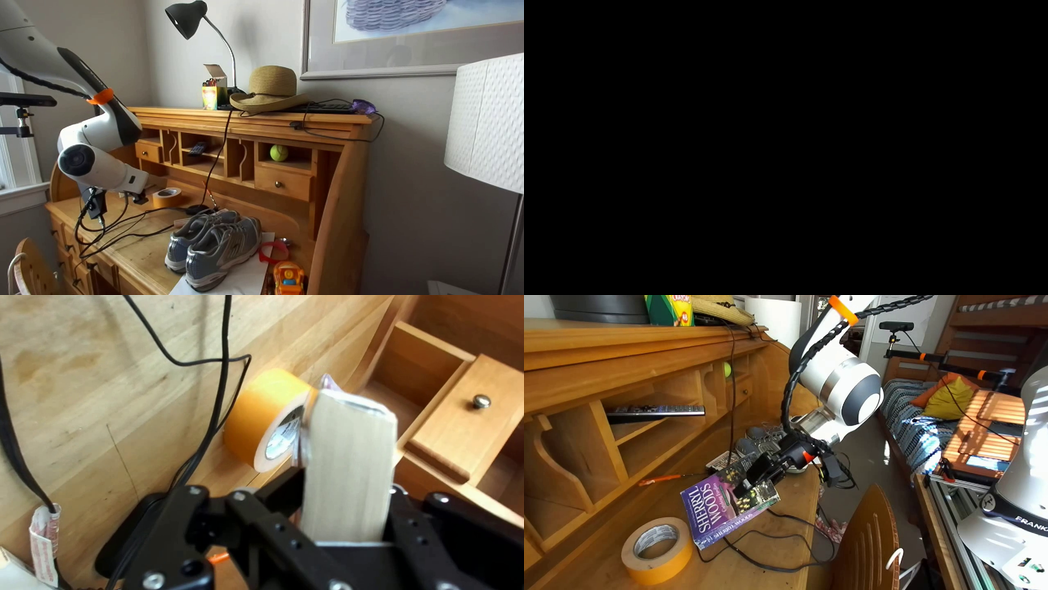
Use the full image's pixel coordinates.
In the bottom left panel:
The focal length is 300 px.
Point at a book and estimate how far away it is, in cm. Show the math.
Position in the image: (349, 459)
Edges: (305, 463), (392, 473)
Size in the image = sqrt((392 - 305)^2 + (473 - 463)^2) = 88 px
Physical size: about 3.8 cm
Depth = focal length * physical size / size in the image = 300 * 3.8 / 88 = 13.0 cm
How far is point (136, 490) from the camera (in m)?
0.278
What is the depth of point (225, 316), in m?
0.224
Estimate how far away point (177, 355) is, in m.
0.218
